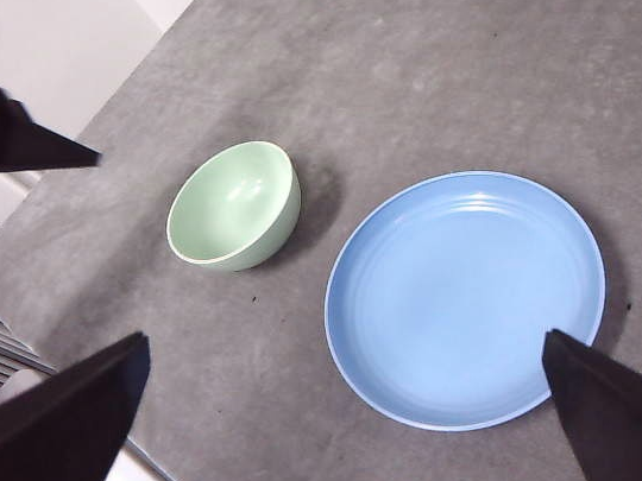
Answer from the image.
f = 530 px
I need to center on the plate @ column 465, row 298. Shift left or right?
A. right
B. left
A

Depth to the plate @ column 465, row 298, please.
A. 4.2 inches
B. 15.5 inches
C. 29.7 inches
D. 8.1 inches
B

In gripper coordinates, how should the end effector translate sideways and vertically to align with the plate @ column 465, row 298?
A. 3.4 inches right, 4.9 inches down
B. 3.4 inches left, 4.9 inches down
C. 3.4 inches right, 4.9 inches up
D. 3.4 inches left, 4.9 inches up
A

